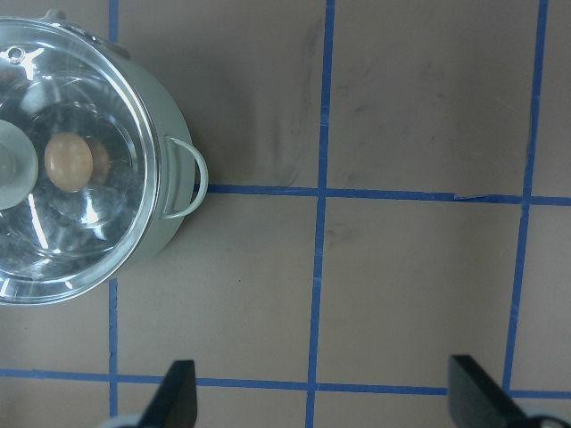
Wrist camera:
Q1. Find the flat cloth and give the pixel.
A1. not in this picture

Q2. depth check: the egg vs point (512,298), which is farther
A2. point (512,298)

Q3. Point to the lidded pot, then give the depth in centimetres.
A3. (169,209), 36.6 cm

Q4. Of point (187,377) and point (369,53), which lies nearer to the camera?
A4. point (187,377)

